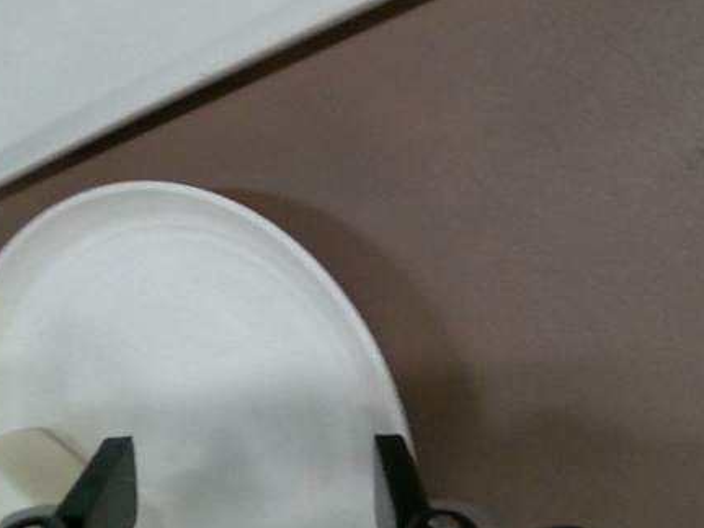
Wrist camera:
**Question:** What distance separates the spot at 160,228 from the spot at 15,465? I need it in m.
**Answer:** 0.106 meters

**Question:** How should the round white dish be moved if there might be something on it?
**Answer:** Keep it level and move it slowly

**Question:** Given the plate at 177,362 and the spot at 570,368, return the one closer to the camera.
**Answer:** the spot at 570,368

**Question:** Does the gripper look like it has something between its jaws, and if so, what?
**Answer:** No, its jaws look open

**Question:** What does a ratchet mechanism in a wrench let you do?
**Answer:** Keep turning a fastener without repositioning the wrench

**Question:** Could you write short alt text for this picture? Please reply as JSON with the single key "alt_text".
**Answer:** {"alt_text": "A round white plate on a brown surface, with dark gripper fingers at the bottom edge."}

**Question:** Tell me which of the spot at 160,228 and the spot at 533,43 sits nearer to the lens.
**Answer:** the spot at 533,43

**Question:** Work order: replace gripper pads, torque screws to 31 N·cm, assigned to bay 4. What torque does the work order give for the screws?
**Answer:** The work order gives a torque of 31 N·cm.

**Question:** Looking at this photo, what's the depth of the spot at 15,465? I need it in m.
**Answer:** 0.229 meters

